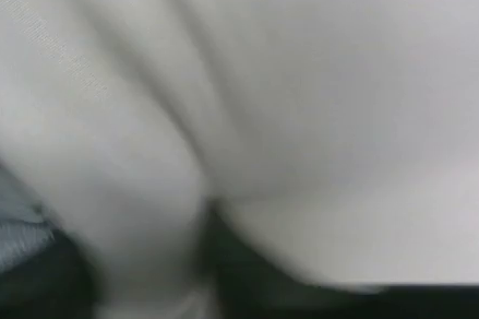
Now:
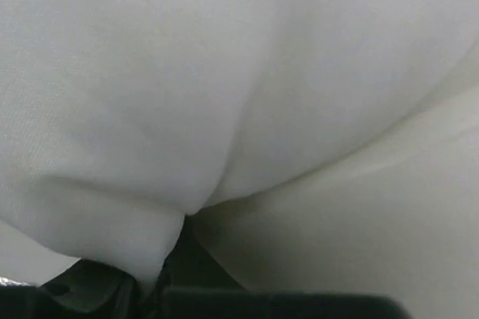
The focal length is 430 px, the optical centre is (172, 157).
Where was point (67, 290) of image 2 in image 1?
on the gripper
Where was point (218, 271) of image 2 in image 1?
on the gripper
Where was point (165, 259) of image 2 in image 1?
on the gripper
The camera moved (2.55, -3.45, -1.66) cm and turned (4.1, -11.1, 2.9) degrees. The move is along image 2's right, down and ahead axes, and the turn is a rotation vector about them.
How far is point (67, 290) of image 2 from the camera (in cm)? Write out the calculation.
Match in image 1: it moves with the camera, so can't triangulate
Depth ≈ 7.4 cm
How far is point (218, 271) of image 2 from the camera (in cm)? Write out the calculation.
Match in image 1: it moves with the camera, so can't triangulate
Depth ≈ 8.5 cm
